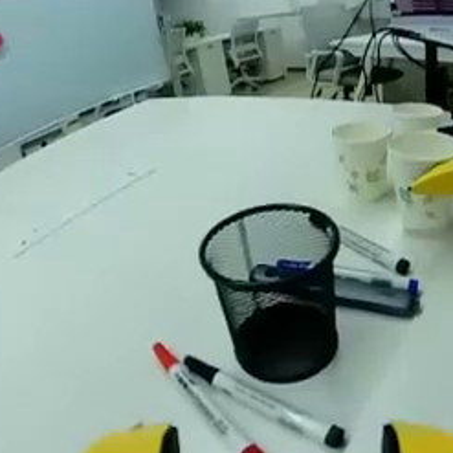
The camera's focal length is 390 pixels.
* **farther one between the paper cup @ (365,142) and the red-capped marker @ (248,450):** the paper cup
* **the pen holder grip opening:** 2.8in
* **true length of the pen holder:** 4.9in
